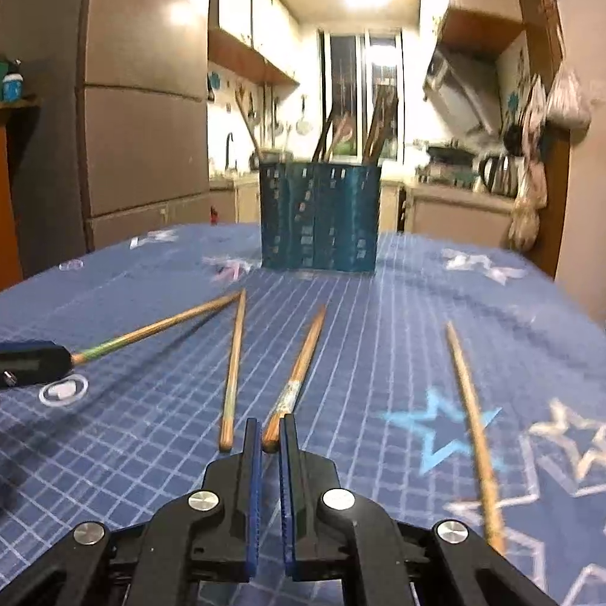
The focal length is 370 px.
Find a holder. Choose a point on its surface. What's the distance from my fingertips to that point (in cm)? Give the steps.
Where the fingertips would meet: at (270, 431), depth ≈ 12.9 cm
Holder: at (318, 217), depth ≈ 42.1 cm
Ahead = object depth - fingertip depth = 42.1 - 12.9 = 29.2 cm
Right of the fingertips ≈ 5.8 cm
Down from the fingertips ≈ -16.7 cm
Straight-line distance = √(ahead² + right² + down²) = √(29.2² + 5.8² + (-16.7)²) = 34.1 cm
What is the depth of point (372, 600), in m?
0.05
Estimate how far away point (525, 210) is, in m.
1.10
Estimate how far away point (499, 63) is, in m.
1.41
